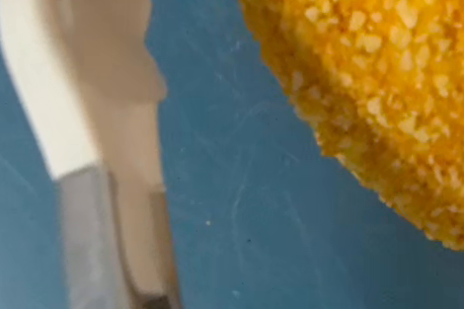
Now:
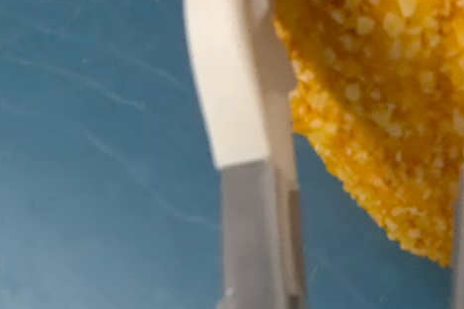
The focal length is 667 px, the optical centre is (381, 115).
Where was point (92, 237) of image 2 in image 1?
out of view
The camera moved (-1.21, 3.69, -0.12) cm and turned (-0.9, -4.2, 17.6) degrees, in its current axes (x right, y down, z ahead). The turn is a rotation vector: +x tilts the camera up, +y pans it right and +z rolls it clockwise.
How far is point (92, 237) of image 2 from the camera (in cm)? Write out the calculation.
Match in image 1: out of view, so can't triangulate
Estimated depth ≈ 14.1 cm
